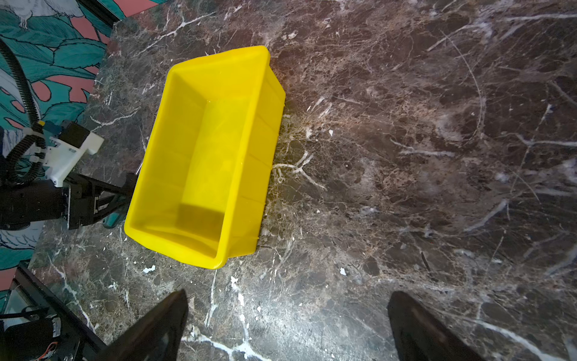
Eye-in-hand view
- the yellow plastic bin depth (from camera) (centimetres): 31.5
